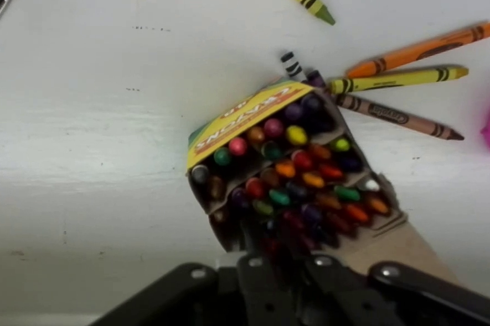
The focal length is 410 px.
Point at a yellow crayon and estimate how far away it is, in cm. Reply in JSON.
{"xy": [401, 80], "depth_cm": 25.8}
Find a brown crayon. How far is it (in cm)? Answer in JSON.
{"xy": [401, 118], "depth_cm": 26.7}
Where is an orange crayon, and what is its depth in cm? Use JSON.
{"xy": [424, 48], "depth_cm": 25.3}
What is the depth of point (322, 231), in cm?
17.3
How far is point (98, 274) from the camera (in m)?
0.318
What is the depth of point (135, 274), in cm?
31.8
